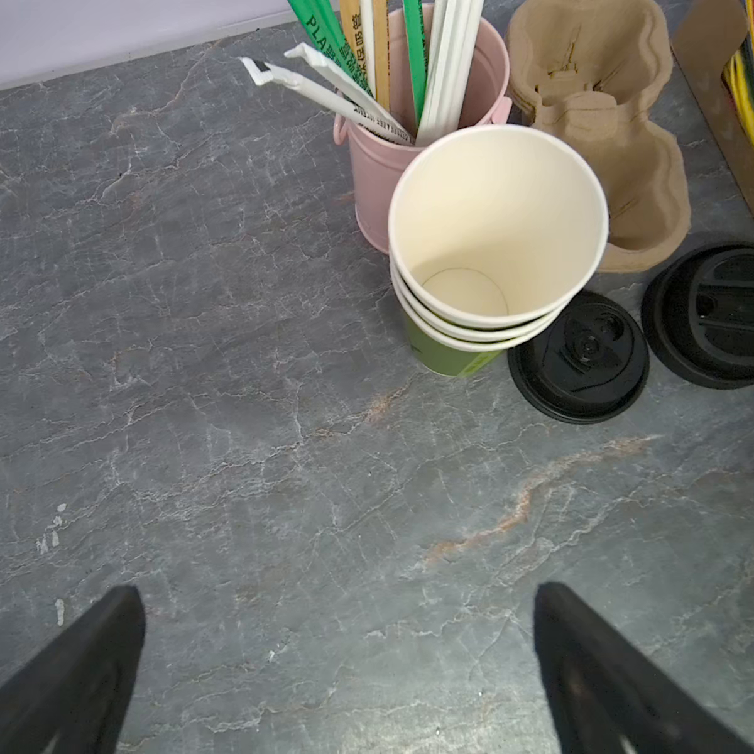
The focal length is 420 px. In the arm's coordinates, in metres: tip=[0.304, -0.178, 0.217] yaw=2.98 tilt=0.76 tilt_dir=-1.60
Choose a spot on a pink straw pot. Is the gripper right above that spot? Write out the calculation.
Pink straw pot: at (376, 176)
Where the gripper would land: (361, 542)
Gap right in the picture ≈ 0.019 m
Gap up in the picture ≈ 0.206 m
Picture right, in the arm's axes = (cos(yaw), sin(yaw)) = (cos(2.98), sin(2.98)) = (-0.987, 0.161)
Picture up, in the arm's axes = (-sin(yaw), cos(yaw)) = (-0.161, -0.987)
Move = gap right * picture right + gap up * picture up = 0.019 * (-0.987, 0.161) + 0.206 * (-0.161, -0.987) = (-0.052, -0.200) m
New position = tip + move = (0.304, -0.178) + (-0.052, -0.200) = (0.252, -0.378) m
Length of the move = sqrt((-0.052)^2 + (-0.200)^2) = 0.207 m
Lined up (within 0.02 m)? 0.207 >= 0.02, so no
